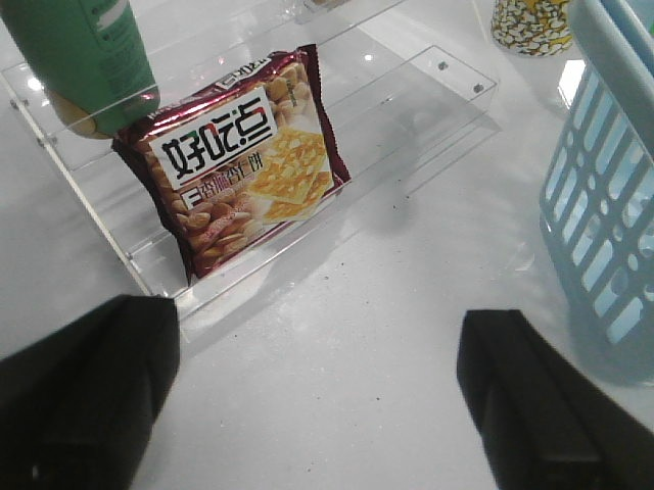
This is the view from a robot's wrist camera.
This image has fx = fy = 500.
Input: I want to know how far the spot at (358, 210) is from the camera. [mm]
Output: 416 mm
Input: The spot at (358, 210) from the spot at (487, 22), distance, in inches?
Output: 11.9 in
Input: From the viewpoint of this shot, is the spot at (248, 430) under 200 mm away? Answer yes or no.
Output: no
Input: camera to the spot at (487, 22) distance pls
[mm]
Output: 565 mm
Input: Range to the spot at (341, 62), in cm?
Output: 53.0 cm
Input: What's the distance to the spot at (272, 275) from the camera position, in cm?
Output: 38.1 cm
